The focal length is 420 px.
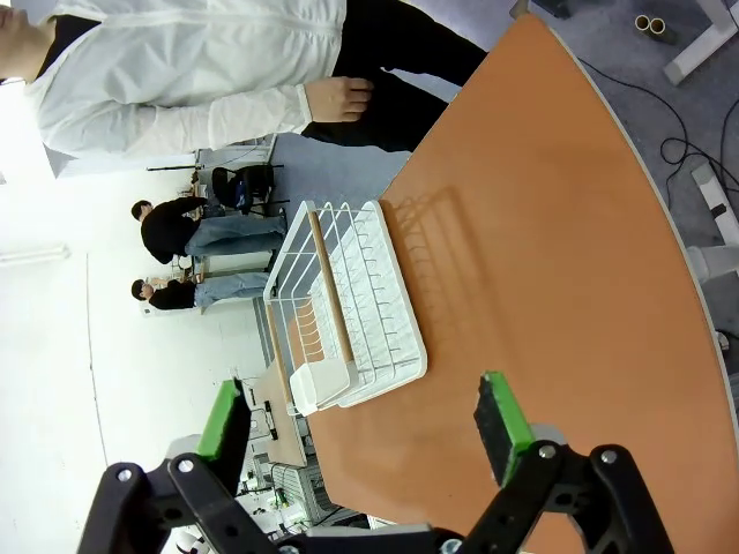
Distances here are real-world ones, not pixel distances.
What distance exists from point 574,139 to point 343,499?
1.085 m

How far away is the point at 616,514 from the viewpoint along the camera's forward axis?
73mm

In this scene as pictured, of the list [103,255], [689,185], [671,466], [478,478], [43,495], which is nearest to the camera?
[671,466]

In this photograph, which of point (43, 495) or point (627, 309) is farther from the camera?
point (43, 495)

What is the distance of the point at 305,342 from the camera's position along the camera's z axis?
4.085ft

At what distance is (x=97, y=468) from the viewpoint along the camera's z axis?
2658mm

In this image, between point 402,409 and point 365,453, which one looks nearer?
point 402,409

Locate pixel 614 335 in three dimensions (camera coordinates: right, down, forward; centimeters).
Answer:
(23.1, 4.7, 34.7)

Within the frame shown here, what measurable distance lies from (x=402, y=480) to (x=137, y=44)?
0.916 m

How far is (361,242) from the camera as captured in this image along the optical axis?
0.819 meters

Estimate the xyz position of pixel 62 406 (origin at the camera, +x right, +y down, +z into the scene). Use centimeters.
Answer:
(-257.8, 102.1, 273.0)

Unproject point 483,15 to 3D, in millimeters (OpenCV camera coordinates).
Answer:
(485, -1159, 1491)

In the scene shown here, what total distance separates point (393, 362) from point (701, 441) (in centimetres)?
53.3

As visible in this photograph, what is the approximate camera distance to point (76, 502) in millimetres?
2443

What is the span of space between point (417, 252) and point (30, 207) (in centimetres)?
372.0

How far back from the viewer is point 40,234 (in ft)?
9.847

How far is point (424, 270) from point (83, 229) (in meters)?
3.802

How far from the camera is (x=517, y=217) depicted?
0.451 m

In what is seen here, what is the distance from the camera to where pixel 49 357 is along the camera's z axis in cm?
283.3

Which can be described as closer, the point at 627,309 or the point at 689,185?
the point at 627,309

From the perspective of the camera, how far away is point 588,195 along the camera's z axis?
1.185ft

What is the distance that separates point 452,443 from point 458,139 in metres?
0.446

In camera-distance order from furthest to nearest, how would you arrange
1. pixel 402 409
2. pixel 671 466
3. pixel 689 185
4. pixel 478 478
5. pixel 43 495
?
pixel 43 495 > pixel 689 185 > pixel 402 409 > pixel 478 478 > pixel 671 466
